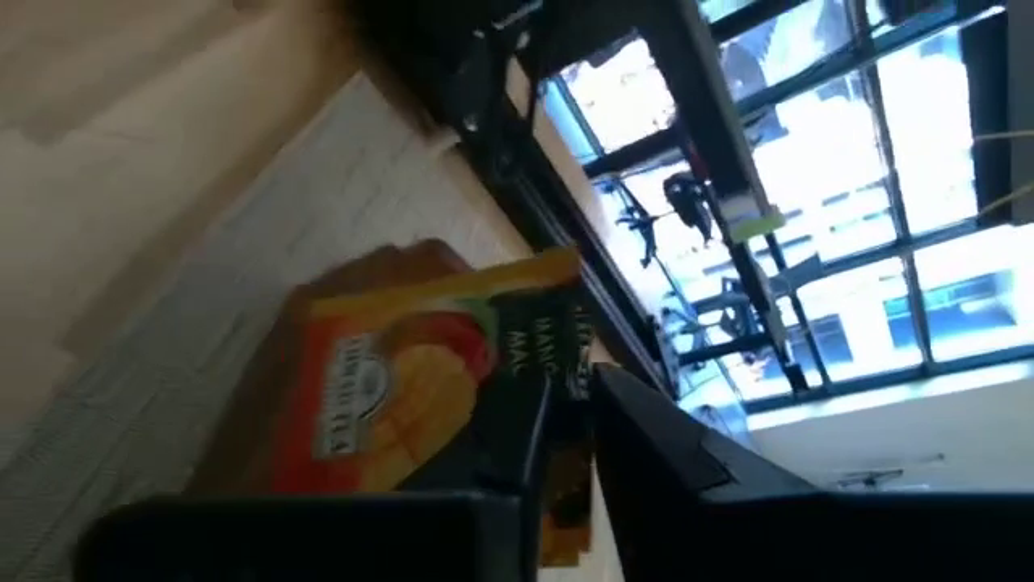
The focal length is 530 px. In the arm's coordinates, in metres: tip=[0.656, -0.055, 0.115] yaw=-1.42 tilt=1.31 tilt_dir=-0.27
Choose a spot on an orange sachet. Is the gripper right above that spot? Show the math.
Orange sachet: at (411, 380)
Going straight down, the gripper lands at: (575, 382)
Error right in the picture ≈ -0.011 m
Error up in the picture ≈ 0.008 m
Picture right, in the arm's axes = (cos(yaw), sin(yaw)) = (cos(-1.42), sin(-1.42)) = (0.150, -0.989)
Picture up, in the arm's axes = (-sin(yaw), cos(yaw)) = (0.989, 0.150)
Move = error right × picture right + error up × picture up = -0.011 × (0.150, -0.989) + 0.008 × (0.989, 0.150) = (0.006, 0.012) m
Target = tip + move = (0.656, -0.055) + (0.006, 0.012) = (0.662, -0.043) m
Length of the move = √(0.006² + 0.012²) = 0.013 m
Lined up (within 0.02 m)? 0.013 < 0.02, so yes
